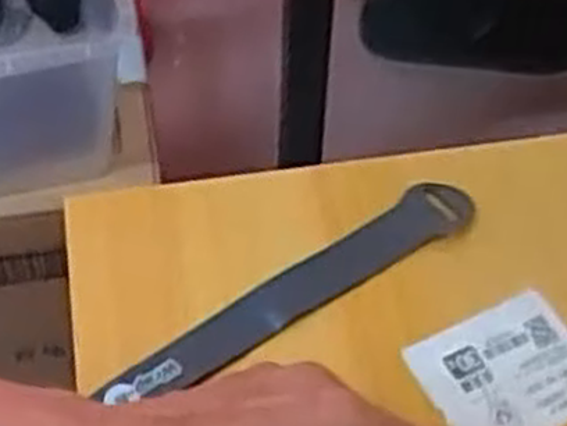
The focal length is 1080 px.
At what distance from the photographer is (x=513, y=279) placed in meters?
0.422

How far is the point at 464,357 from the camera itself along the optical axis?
1.322 ft

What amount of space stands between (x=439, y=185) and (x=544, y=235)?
4.5cm

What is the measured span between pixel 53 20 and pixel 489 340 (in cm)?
50.7

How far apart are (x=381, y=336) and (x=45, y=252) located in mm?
379

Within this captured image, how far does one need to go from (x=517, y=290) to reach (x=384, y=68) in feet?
2.758

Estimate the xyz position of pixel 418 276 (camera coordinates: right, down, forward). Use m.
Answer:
(0.051, 0.024, 0.425)

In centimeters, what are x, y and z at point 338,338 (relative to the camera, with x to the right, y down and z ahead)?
(2.0, 4.6, 40.8)

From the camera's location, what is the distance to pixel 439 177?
0.451 metres

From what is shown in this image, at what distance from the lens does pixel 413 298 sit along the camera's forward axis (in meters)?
0.419

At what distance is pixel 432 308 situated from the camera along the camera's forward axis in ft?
1.366

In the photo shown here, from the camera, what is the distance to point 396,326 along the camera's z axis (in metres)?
0.412

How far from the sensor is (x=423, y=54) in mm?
1194

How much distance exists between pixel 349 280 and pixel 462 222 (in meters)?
0.052

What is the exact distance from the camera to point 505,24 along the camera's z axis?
1.169m

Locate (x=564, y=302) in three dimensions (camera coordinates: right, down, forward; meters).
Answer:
(0.103, 0.033, 0.417)

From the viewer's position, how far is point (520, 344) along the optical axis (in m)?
0.408
